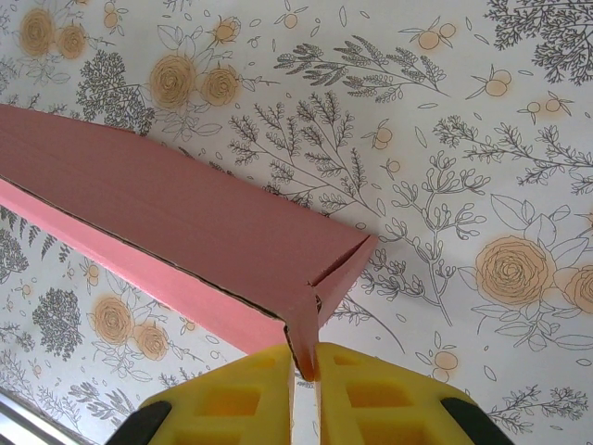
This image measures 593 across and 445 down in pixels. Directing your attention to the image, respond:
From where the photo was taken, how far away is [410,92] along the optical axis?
0.216 meters

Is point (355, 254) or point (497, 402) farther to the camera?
point (497, 402)

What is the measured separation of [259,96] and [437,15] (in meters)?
0.120

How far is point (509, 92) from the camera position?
0.200 meters

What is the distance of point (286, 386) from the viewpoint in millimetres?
70

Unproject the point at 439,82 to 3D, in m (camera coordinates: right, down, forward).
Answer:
(0.083, -0.082, 0.211)

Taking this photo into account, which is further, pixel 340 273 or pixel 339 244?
pixel 339 244

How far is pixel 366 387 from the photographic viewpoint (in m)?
0.072

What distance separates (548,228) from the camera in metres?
0.197

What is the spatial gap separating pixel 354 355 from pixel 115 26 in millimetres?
313

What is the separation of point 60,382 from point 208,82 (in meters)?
0.284

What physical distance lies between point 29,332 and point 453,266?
35.9 centimetres

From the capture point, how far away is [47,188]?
5.02 inches

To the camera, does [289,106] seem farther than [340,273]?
Yes

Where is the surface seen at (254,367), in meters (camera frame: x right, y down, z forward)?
(-0.010, 0.031, 0.077)

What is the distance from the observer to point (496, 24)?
201 mm

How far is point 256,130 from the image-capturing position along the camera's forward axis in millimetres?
248

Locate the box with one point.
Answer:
(177, 233)
